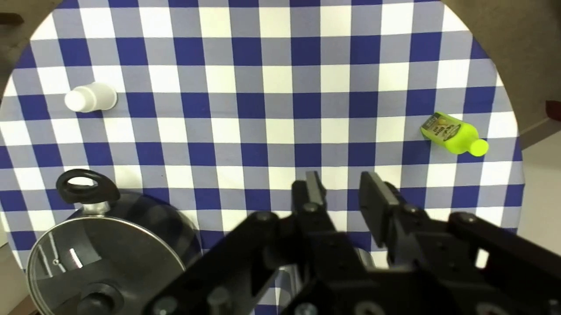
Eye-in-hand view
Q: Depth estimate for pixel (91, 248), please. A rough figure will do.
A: It's 19 inches away.
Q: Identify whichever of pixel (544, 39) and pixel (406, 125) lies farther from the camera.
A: Pixel (544, 39) is the more distant one.
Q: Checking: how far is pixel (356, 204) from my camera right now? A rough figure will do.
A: The depth is 22 inches.
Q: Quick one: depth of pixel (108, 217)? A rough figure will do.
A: Roughly 18 inches from the viewpoint.
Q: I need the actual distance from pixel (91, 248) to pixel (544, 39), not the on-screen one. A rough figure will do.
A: The distance is about 59 inches.
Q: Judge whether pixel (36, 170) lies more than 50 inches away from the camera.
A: No
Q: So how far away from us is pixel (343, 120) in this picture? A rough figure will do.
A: That's 20 inches.
